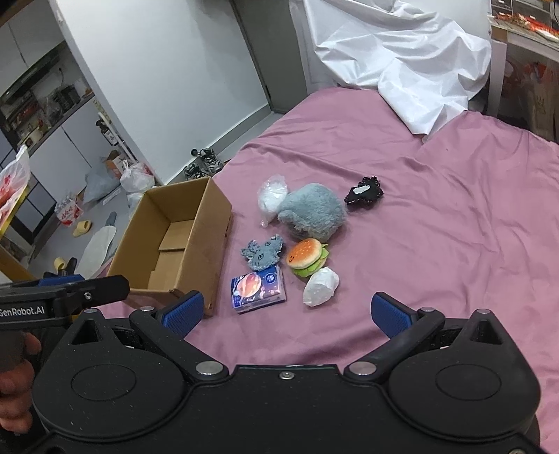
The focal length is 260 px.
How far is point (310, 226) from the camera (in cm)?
32.2
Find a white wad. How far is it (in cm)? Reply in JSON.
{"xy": [321, 286], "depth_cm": 28.1}
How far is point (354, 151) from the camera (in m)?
0.47
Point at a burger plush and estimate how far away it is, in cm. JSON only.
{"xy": [307, 257], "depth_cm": 31.4}
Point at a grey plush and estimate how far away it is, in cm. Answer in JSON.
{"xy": [312, 211], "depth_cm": 32.0}
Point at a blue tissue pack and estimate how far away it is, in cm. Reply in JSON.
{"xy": [258, 288], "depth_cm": 32.9}
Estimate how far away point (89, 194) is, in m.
1.62
